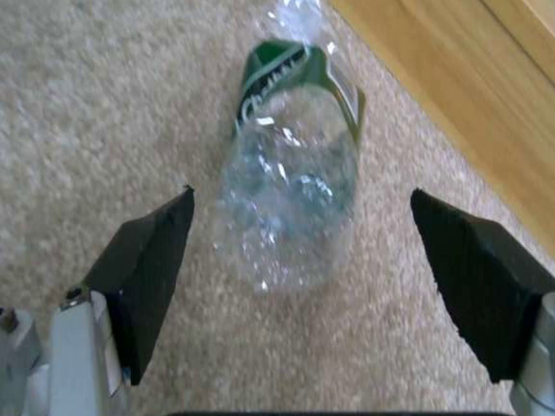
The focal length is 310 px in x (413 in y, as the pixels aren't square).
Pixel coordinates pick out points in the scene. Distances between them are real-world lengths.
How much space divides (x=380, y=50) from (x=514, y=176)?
143 mm

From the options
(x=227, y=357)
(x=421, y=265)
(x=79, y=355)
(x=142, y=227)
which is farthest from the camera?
(x=421, y=265)

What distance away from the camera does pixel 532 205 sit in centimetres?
27.0

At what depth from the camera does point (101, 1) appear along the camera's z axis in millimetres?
169

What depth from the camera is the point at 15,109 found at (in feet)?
0.42

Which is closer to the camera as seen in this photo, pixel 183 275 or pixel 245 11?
pixel 183 275

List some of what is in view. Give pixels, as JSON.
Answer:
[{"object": "bottle", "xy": [290, 196]}]

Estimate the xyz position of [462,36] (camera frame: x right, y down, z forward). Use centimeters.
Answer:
(14.6, -10.2, 24.4)

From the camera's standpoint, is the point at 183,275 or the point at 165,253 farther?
the point at 183,275

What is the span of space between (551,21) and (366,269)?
8.25 inches

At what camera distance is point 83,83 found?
0.15 metres

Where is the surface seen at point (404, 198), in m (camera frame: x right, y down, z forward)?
(0.091, -0.005, 0.222)

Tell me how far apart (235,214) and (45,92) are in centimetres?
9.3

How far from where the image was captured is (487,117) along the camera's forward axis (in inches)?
10.20

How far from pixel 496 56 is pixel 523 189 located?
0.09 meters

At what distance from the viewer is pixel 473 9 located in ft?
0.77

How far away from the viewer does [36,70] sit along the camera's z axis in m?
0.14

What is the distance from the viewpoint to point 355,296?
0.17m
